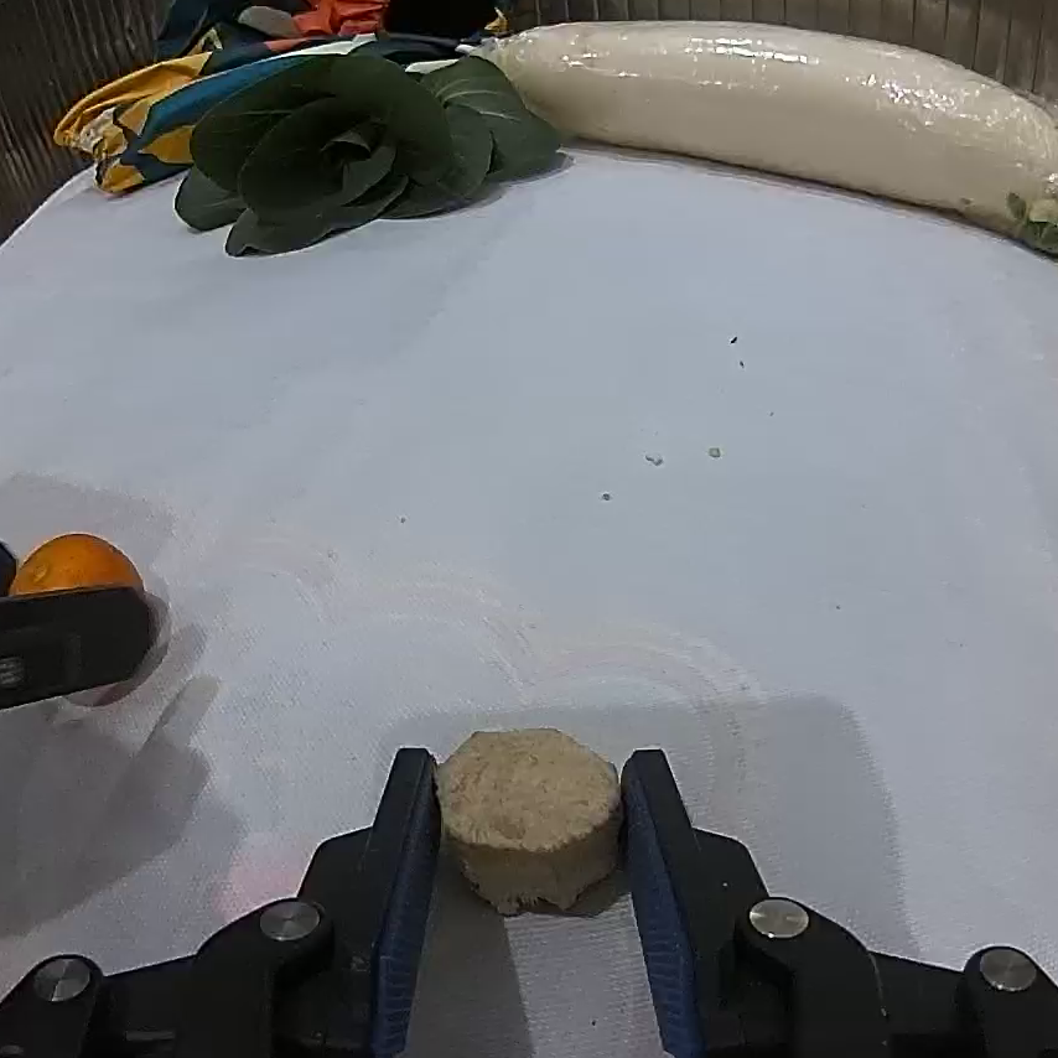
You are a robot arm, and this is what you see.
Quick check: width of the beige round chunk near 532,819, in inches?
About 1.0 inches.
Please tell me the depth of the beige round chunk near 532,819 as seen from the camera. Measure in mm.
Around 108 millimeters.
